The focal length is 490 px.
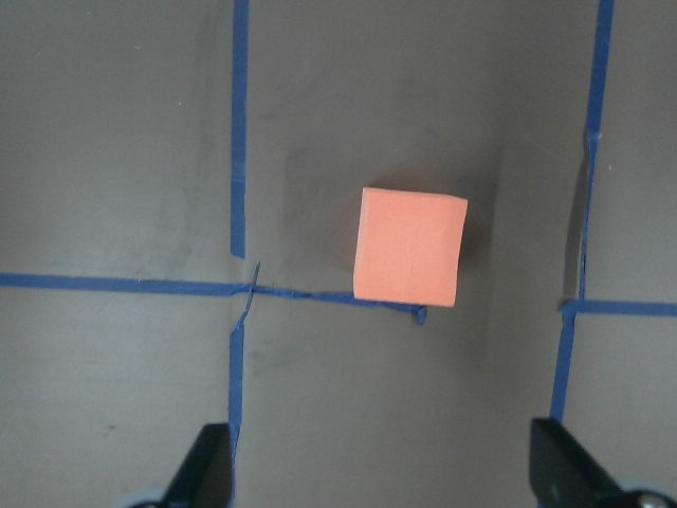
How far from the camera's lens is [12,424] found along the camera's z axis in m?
0.37

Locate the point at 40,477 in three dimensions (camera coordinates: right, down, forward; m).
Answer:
(-0.229, 0.170, 0.373)

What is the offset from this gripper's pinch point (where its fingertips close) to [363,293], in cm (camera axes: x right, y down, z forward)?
(0.2, -3.5, 12.9)

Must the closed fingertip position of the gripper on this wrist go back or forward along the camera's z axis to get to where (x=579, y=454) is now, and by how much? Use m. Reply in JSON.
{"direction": "back", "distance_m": 0.039}

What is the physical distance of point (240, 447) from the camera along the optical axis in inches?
14.51

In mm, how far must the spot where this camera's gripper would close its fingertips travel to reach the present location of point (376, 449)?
226

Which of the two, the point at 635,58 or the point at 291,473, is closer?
the point at 635,58

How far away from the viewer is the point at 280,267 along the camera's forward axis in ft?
1.13

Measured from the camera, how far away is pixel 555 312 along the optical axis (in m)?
0.35

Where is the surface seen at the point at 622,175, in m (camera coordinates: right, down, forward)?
(0.192, -0.055, 0.333)

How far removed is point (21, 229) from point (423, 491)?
0.35 metres

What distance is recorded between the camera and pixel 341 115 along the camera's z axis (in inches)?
12.89

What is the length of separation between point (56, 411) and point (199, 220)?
0.18 metres

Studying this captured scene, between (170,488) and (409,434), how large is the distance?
28.1 centimetres

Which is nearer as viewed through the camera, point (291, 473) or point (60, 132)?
point (60, 132)

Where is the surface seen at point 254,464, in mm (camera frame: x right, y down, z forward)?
(-65, 157, 371)

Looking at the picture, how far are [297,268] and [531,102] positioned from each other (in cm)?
19.3

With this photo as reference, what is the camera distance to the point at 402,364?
35.7 cm

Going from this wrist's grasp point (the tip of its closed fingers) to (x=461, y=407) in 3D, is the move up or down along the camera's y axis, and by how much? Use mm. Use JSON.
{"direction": "down", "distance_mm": 55}

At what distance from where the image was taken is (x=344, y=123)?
328mm

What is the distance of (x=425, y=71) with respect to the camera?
322 millimetres

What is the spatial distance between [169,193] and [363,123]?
140 mm

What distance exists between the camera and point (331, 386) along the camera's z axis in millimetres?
360

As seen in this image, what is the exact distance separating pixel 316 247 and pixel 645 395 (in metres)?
0.27

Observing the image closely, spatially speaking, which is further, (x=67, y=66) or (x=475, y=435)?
(x=475, y=435)
